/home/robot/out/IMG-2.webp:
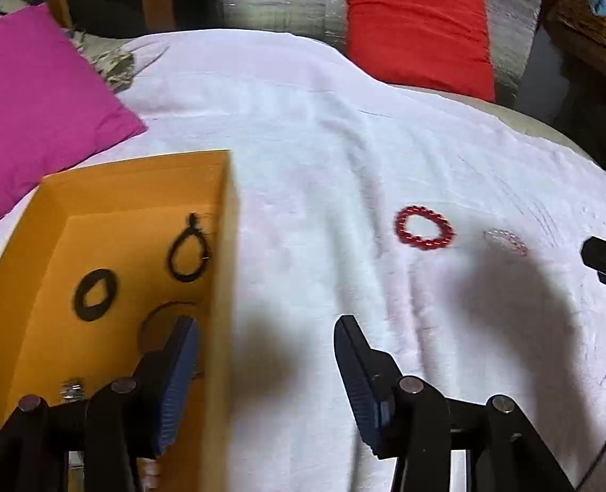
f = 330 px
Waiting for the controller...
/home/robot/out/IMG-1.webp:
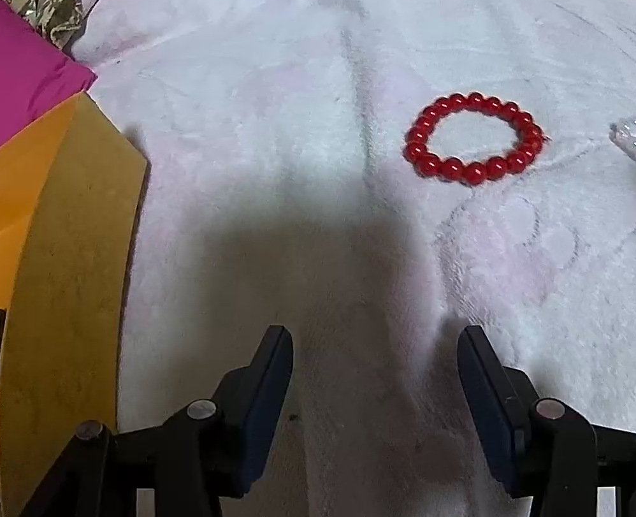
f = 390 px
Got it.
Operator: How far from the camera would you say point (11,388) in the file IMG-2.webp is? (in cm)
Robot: It's 17.0cm away.
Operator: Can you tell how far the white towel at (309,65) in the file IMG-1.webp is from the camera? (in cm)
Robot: Depth: 22.5cm.
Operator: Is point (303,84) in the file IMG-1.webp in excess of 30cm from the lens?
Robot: no
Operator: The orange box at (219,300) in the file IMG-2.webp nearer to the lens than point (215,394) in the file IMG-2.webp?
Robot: no
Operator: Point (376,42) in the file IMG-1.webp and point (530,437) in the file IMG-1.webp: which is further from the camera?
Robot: It would be point (376,42) in the file IMG-1.webp.
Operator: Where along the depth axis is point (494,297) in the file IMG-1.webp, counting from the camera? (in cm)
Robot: Close to 12.3cm.
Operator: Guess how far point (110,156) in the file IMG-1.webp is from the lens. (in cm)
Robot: Point (110,156) in the file IMG-1.webp sits about 17.7cm away.
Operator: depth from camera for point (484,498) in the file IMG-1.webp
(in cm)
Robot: Roughly 9.6cm.
